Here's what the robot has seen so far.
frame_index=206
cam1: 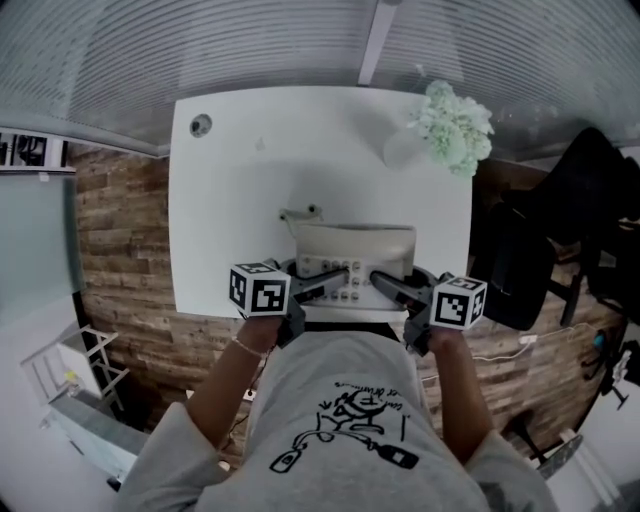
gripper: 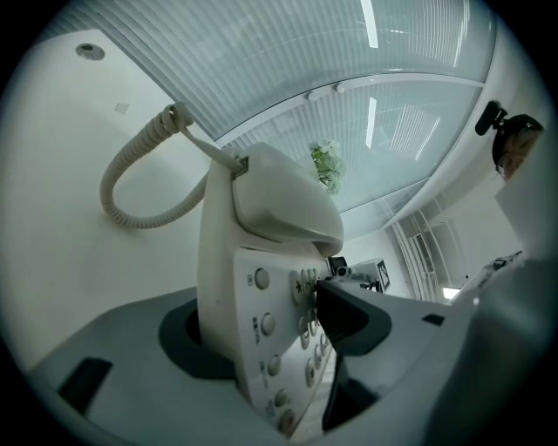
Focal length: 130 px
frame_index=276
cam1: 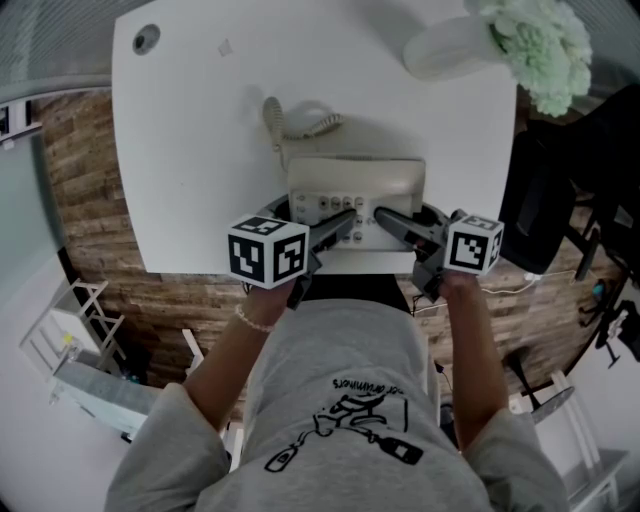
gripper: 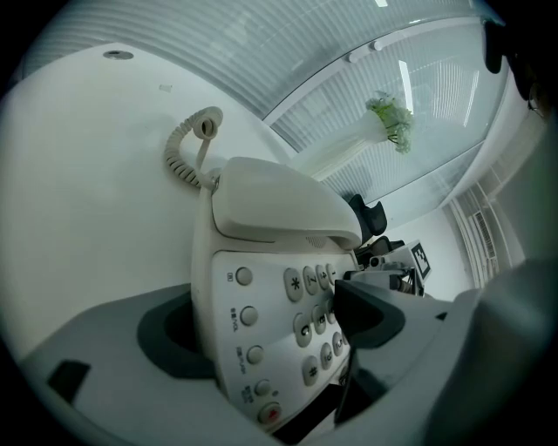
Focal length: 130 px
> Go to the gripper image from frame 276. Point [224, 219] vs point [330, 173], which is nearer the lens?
Checking point [224, 219] against point [330, 173], the one with less depth is point [224, 219].
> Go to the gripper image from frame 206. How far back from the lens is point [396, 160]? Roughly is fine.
Seen from the camera, point [396, 160] lies at a depth of 64 centimeters.
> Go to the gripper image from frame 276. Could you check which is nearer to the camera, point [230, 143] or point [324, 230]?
Comparing point [230, 143] with point [324, 230], the nearer to the camera is point [324, 230].
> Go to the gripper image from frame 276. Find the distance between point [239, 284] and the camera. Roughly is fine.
Point [239, 284] is at a depth of 8 centimeters.
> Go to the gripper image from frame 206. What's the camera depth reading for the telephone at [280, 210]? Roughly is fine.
The distance between the camera and the telephone at [280, 210] comes out to 5 centimeters.
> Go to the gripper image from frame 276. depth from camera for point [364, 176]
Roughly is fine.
The depth of point [364, 176] is 69 centimeters.
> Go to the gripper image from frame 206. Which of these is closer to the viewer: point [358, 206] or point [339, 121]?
Of point [358, 206] and point [339, 121], the lower depth value goes to point [339, 121].
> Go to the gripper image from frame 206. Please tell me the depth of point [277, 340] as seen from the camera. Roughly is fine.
From the lens, point [277, 340] is about 5 centimeters away.
